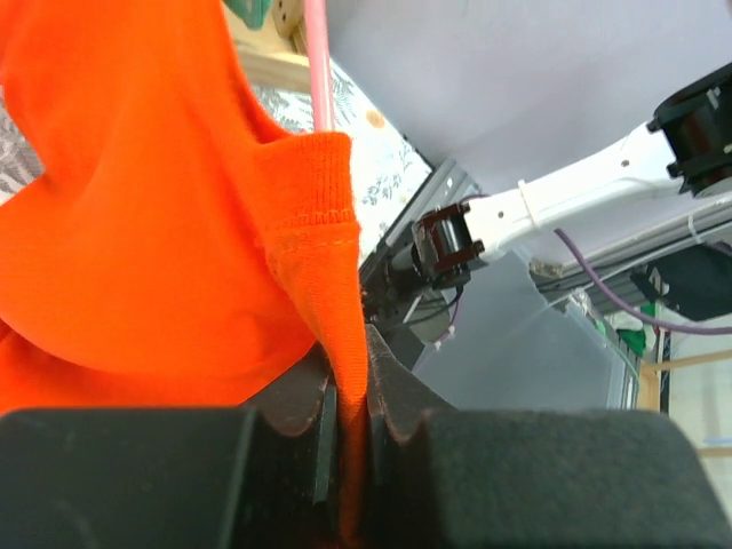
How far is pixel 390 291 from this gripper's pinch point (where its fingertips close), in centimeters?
43.5

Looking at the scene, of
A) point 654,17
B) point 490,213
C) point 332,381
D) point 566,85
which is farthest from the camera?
point 566,85

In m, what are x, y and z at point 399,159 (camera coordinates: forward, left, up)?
(0.708, -0.067, 0.188)

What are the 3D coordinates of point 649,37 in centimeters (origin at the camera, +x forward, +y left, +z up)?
(54.6, -36.0, 29.7)

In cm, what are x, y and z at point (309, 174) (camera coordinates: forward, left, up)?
(10.8, 1.1, 2.5)

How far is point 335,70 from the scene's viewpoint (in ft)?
2.306

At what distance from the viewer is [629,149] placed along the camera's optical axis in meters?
0.409

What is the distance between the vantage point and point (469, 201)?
0.480m

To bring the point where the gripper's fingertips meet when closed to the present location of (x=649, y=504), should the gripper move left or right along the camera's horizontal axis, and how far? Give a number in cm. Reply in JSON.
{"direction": "right", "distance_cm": 2.1}

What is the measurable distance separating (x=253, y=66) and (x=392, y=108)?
0.278 m

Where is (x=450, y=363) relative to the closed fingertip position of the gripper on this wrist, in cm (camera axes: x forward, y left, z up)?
(46.2, -12.8, -9.7)

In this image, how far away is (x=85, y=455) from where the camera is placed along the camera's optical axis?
0.104 ft

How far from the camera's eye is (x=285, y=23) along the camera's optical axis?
0.626 metres

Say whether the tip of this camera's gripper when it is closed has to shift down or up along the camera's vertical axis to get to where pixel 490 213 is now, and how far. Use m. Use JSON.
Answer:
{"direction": "up", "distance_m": 0.086}

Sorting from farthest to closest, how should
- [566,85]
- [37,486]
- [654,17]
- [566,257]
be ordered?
[566,257]
[566,85]
[654,17]
[37,486]

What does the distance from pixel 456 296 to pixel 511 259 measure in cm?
21.0

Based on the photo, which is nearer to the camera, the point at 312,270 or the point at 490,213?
the point at 312,270

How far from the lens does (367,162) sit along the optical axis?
0.662m

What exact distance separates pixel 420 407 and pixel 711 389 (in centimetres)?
288.6

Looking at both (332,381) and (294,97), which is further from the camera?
(294,97)

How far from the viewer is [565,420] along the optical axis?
1.32 inches

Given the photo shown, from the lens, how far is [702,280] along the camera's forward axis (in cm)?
83.7

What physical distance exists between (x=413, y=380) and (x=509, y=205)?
40.6cm

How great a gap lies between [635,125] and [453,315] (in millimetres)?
365

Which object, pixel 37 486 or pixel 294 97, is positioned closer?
pixel 37 486

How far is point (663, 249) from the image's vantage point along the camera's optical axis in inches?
26.54

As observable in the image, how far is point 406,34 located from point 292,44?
175mm
